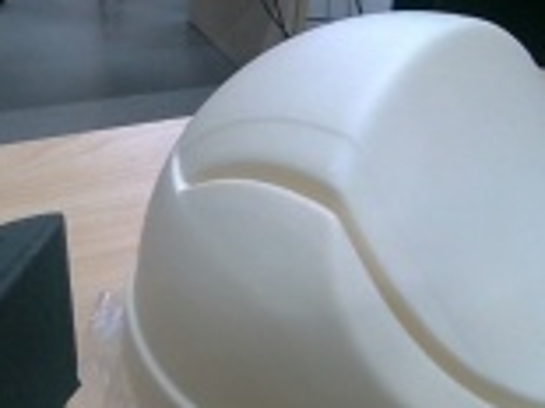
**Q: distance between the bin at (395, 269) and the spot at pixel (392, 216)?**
Estimated: 1.0 cm.

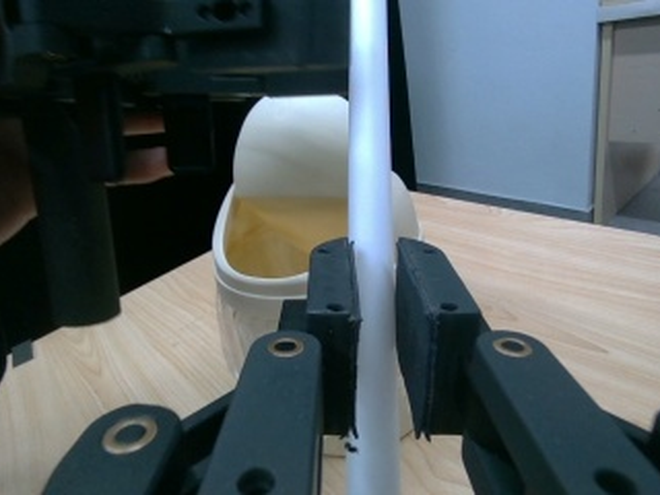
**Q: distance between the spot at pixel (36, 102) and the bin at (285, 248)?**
Estimated: 19.2 cm.

